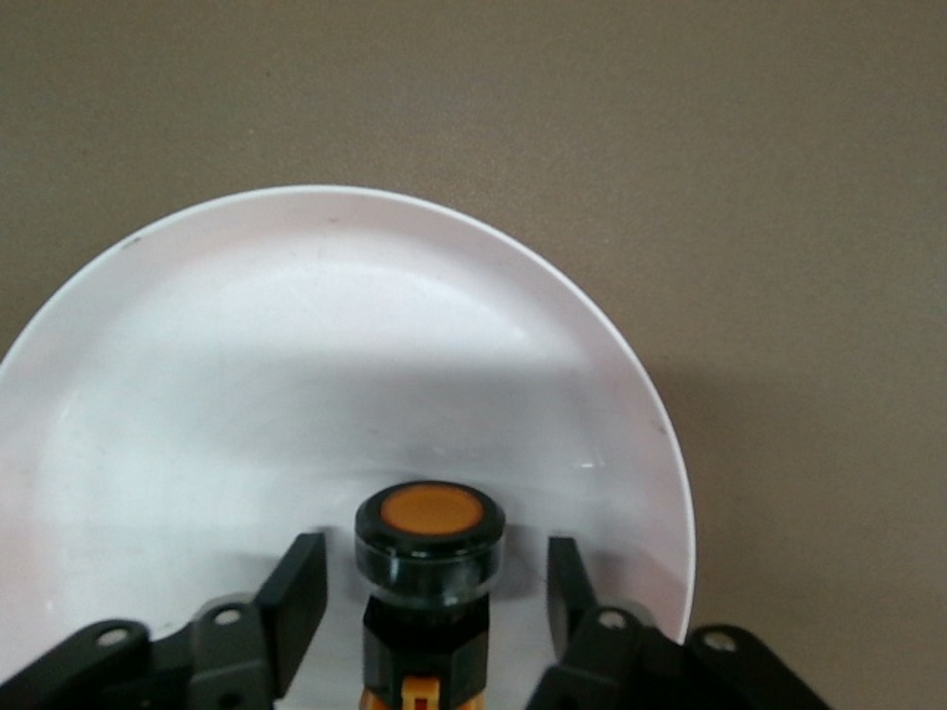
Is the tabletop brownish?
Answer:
Yes, it's brownish.
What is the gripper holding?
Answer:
Nothing; its jaws are open.
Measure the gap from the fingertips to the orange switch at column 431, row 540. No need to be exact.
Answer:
44 mm.
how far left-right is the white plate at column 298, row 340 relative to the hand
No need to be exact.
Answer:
Left: 37 mm.
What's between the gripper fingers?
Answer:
A black push button with an orange top.
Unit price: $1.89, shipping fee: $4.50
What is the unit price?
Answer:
$1.89
